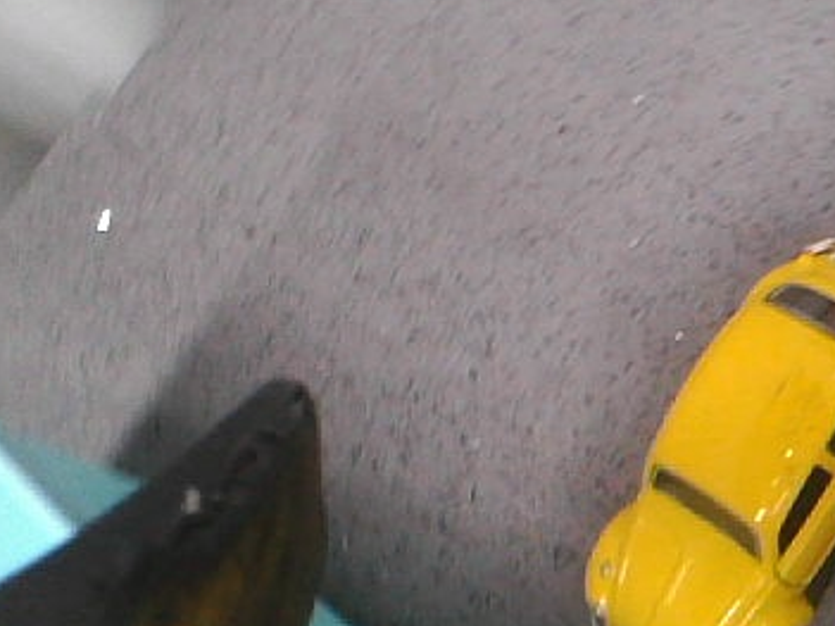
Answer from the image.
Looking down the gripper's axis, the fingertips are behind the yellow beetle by 11.2 centimetres.
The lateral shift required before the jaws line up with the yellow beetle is 3.9 centimetres to the right.
